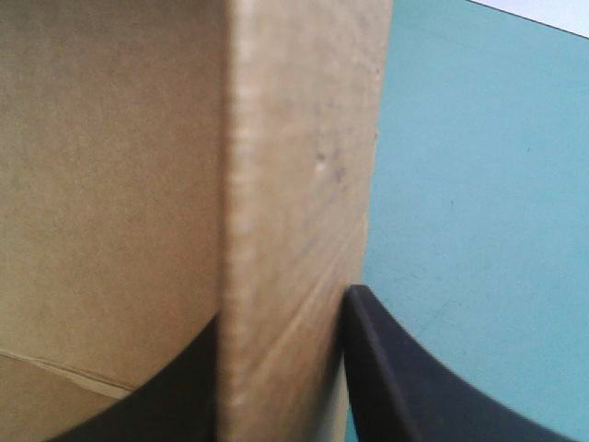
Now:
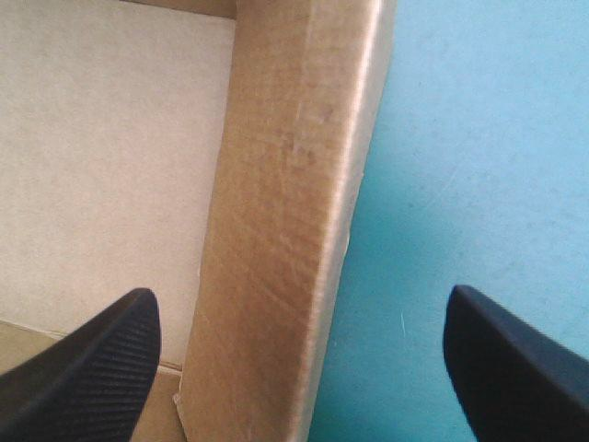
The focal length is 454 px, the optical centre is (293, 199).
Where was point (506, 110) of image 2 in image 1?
[379, 220]
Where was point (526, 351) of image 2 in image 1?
on the gripper
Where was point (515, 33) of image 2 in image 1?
[383, 186]
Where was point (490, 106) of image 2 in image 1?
[372, 217]
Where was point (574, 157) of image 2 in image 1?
[410, 246]
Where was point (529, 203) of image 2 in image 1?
[390, 266]
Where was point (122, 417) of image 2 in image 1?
on the gripper
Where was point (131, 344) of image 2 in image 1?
on the gripper
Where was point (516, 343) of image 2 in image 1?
on the gripper
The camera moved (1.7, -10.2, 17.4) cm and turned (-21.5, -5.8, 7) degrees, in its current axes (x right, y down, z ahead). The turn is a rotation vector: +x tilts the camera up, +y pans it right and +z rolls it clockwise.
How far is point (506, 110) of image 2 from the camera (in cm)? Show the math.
In image 1: (379, 220)
Lens distortion: small
Without the rotation = (379, 220) rotated by (21.5, 5.8, -7) degrees = (426, 27)
Disparity in y = 27 - 110 = -83 px
Pixels from centre = 27 - 199 = -172 px
Depth = (focal length × move down - pixels from centre × move ahead) / disparity = (454 × (-10.2) - (-172) × 17.4) / (-83) = (-4630.8 - (-2992.8)) / (-83) = -1638 / (-83) = 19.7 cm
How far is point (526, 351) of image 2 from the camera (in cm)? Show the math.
In image 1: it moves with the camera, so can't triangulate
Depth ≈ 8.6 cm
